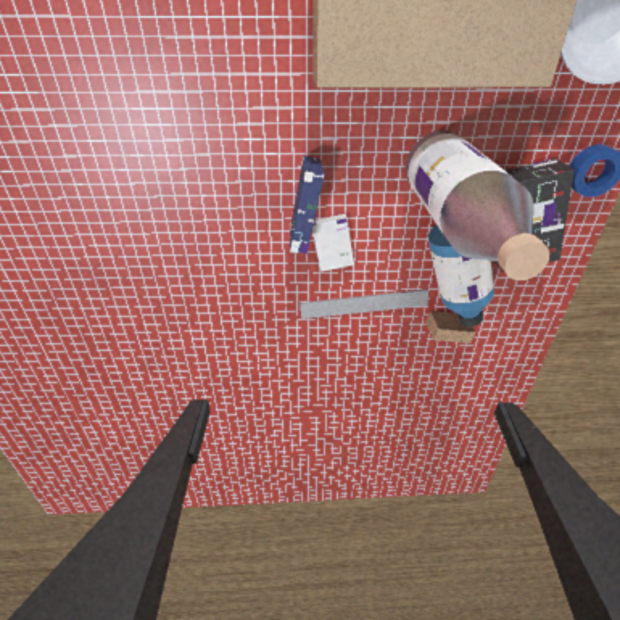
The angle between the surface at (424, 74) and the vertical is 90°.
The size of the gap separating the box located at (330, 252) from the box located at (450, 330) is 5 inches.
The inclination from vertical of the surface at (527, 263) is 90°.
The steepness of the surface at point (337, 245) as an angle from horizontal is 0°.
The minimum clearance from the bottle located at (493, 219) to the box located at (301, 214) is 4 inches.
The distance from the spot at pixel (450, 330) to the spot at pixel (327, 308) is 6 inches.
